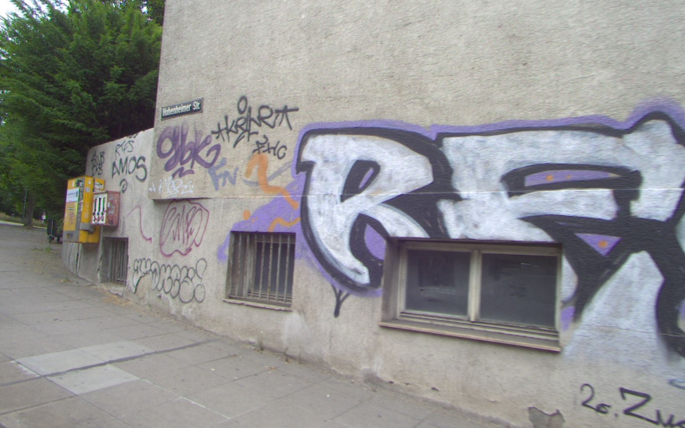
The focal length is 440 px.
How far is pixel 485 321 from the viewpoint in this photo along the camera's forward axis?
12.6 ft

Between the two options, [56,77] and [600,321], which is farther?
[56,77]

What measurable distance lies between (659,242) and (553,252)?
0.76 meters

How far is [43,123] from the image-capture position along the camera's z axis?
775 centimetres

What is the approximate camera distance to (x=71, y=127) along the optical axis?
7.27 m

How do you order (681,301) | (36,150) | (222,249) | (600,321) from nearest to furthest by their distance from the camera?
1. (681,301)
2. (600,321)
3. (222,249)
4. (36,150)

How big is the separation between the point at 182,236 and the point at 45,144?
4.99 m

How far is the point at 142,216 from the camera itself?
20.5ft

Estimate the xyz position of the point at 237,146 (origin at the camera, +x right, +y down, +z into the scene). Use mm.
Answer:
(-1227, -756, 5233)

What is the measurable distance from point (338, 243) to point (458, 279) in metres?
1.19

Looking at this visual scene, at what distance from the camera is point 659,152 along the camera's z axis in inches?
121

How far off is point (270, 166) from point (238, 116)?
2.77ft

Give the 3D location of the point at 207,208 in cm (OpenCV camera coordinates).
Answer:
(-165, -6, 538)

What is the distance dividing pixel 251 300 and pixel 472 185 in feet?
9.56

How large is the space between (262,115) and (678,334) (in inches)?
169

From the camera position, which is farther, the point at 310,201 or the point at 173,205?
the point at 173,205

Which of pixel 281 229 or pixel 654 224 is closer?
pixel 654 224

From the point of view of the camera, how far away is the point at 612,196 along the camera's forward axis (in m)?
3.15

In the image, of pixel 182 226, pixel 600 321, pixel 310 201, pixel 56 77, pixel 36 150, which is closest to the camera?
pixel 600 321

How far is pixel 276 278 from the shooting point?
502 cm

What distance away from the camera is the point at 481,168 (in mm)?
3683

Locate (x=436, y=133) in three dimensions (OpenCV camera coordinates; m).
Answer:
(0.84, -0.69, 3.96)

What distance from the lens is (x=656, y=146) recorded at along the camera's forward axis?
3.08m
